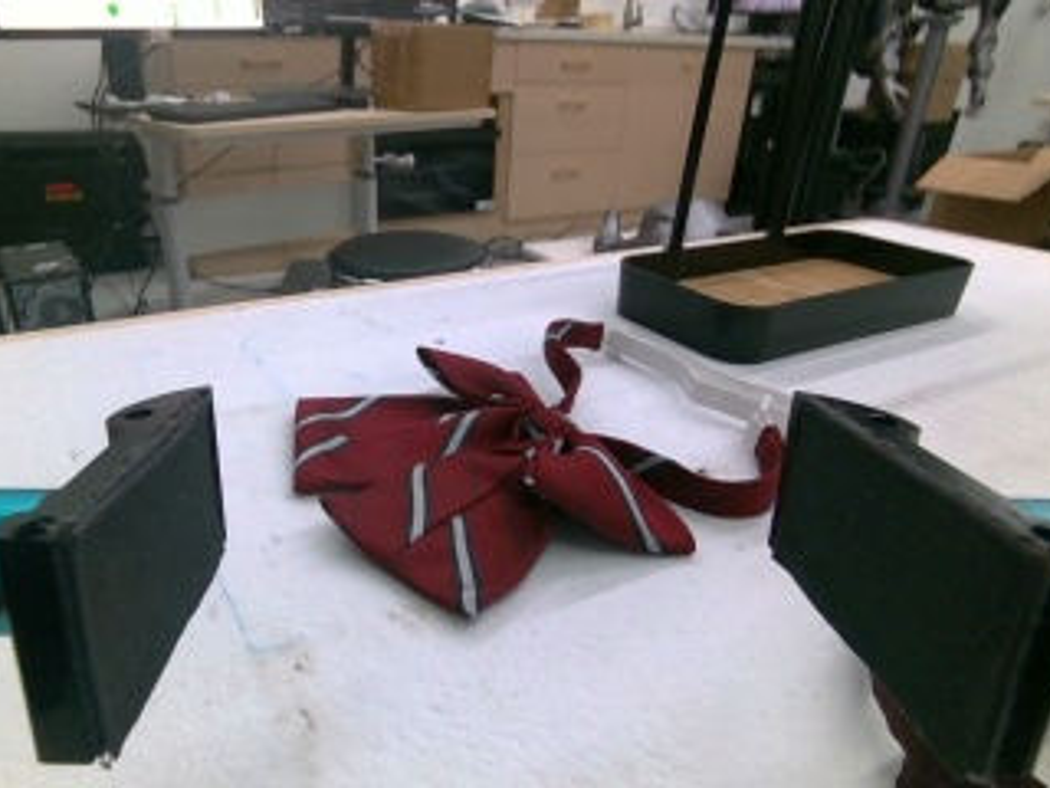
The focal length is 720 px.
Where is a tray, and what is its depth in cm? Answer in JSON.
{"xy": [835, 297], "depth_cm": 35.5}
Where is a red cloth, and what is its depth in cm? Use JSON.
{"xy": [438, 471], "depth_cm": 23.8}
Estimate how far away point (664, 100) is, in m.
3.049
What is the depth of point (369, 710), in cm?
16.5
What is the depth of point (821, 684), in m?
0.173
